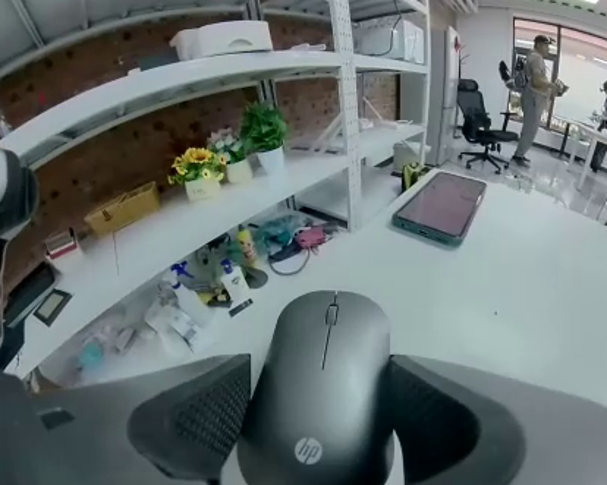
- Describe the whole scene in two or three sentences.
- A gripper holds a dark grey computer mouse over a white table, with a phone lying further back. To the left are white metal shelves against a brick wall, holding potted plants, boxes and assorted supplies. In the background, a person in a cap stands near a black office chair and a bright window.
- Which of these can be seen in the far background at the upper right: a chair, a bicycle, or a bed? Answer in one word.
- Chair
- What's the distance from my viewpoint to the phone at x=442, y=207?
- around 22.8 centimeters
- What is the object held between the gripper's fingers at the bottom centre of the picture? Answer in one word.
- Mouse
